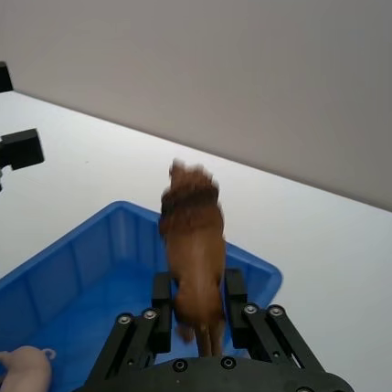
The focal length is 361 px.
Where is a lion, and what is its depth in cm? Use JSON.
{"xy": [194, 240], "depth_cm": 16.8}
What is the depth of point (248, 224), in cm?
45.0
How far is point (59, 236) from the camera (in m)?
0.416
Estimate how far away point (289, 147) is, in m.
0.526
